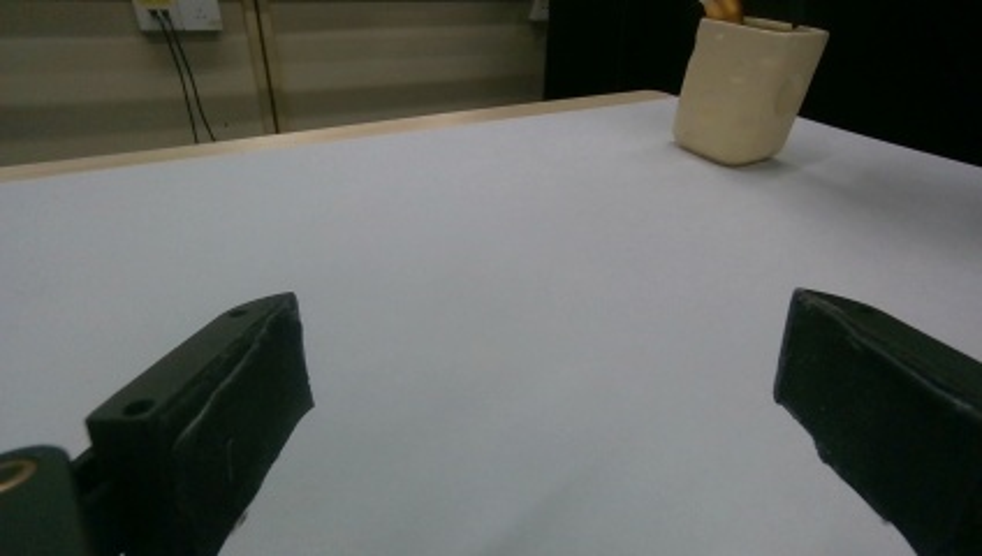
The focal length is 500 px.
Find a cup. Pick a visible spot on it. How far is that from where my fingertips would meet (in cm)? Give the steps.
Where the fingertips would meet: at (534, 311), depth ≈ 11.4 cm
Cup: at (749, 86), depth ≈ 39.8 cm
Forward = object depth - fingertip depth = 39.8 - 11.4 = 28.4 cm
Right of the fingertips ≈ 19.5 cm
Down from the fingertips ≈ -16.0 cm
Total distance = sqrt(forward^2 + right^2 + down^2) = sqrt(28.4^2 + 19.5^2 + (-16.0)^2) = 38.0 cm
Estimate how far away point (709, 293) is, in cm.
27.4
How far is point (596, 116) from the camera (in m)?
0.537
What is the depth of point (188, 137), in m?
1.301
